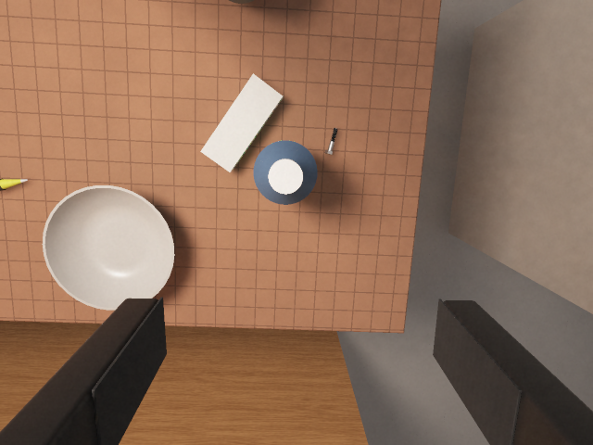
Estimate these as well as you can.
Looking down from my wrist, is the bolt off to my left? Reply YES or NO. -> NO
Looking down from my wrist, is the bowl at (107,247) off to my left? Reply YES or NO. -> YES
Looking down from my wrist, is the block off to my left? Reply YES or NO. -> YES
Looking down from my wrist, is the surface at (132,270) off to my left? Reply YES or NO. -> YES
